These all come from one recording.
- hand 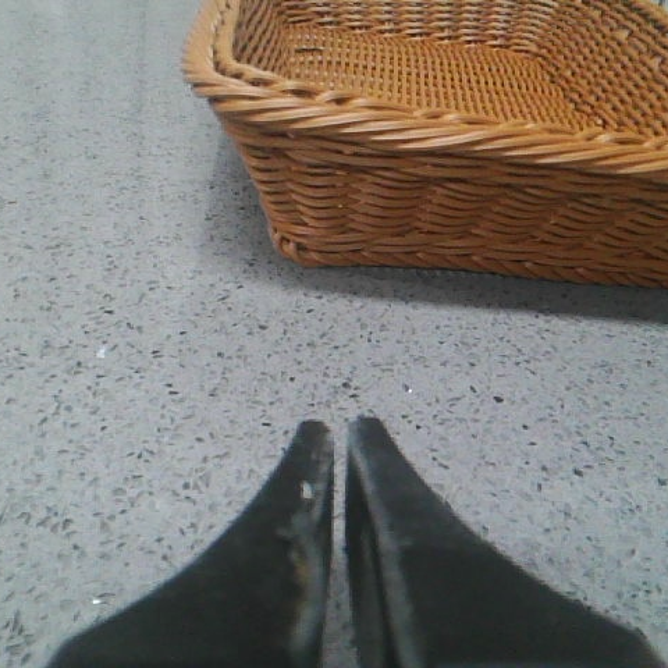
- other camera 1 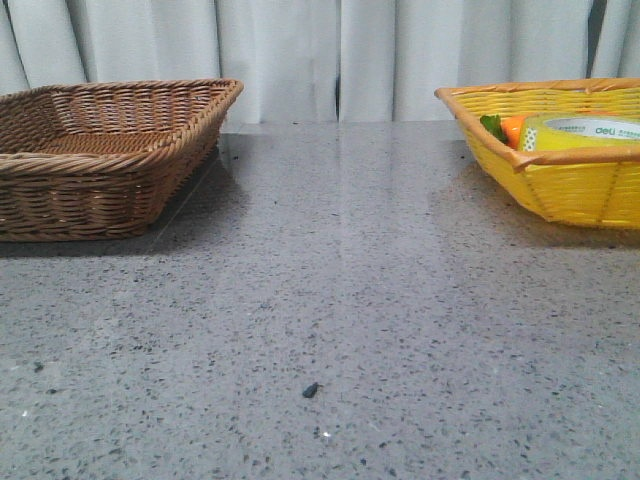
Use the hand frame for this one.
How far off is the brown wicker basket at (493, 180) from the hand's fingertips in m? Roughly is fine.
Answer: roughly 0.12 m
